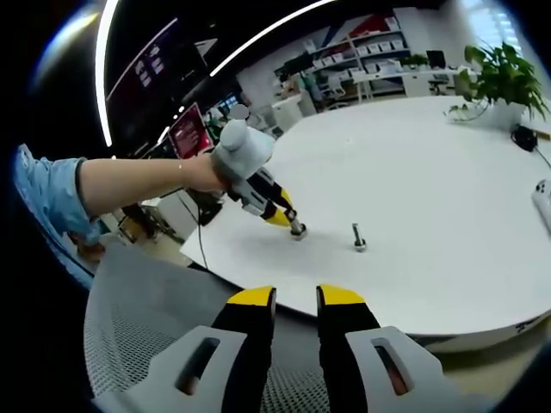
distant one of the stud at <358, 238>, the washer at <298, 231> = washer
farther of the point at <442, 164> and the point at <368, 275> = point at <442, 164>
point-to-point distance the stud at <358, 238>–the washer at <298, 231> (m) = 0.131
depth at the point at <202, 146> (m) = 0.780
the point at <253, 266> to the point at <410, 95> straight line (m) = 3.152
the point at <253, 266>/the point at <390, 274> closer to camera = point at <390, 274>
